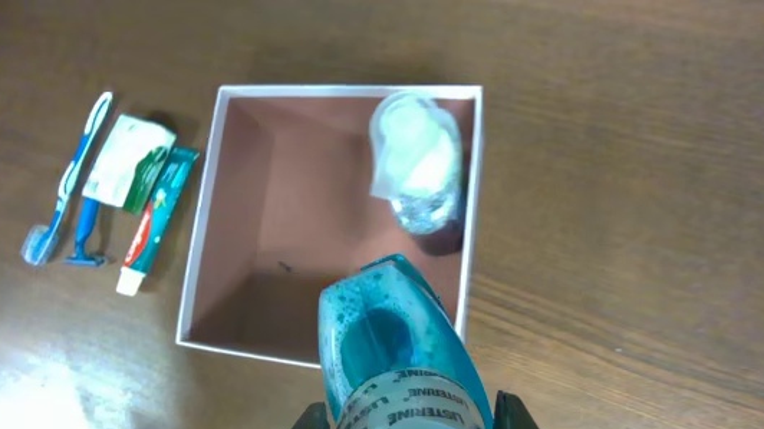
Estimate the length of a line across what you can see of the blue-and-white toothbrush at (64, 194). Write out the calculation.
True size ≈ 18.5 cm
Opposite edges: (30, 263), (112, 98)
Apparent size = √((112 − 30)² + (263 − 98)²) = 184 px
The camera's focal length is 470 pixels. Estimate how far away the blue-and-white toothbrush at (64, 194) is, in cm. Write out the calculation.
Depth = focal length × true size / apparent size = 470 × 18.5 / 184 = 47.3 cm
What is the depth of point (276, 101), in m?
0.35
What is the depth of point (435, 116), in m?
0.23
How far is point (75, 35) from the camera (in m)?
0.51
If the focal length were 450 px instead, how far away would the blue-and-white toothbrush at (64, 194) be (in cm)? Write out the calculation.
Depth = focal length × true size / apparent size = 450 × 18.5 / 184 = 45.2 cm
